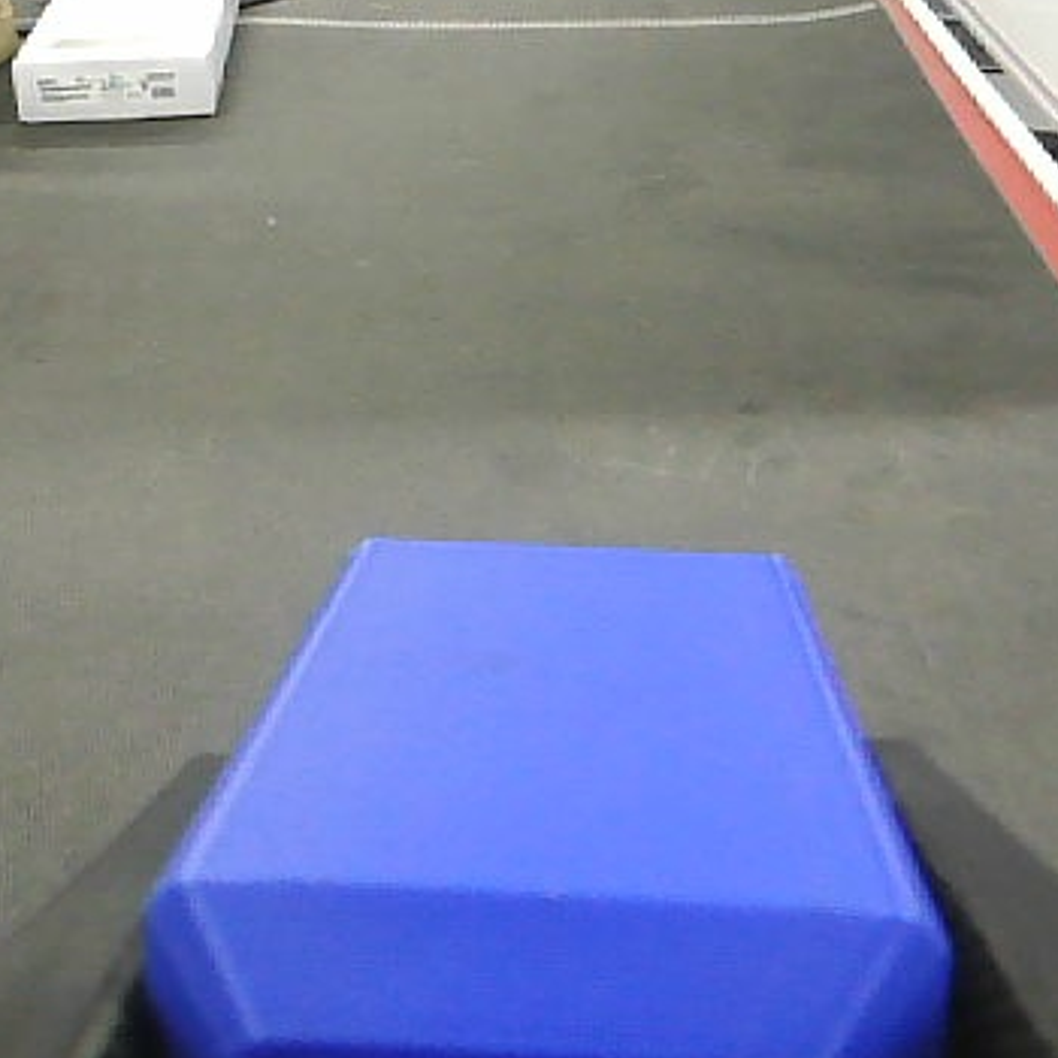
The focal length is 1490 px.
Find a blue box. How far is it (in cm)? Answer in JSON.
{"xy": [548, 929], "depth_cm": 8.5}
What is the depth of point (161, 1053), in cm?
8.5
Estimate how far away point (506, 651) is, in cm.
11.6
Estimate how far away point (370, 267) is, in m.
0.861
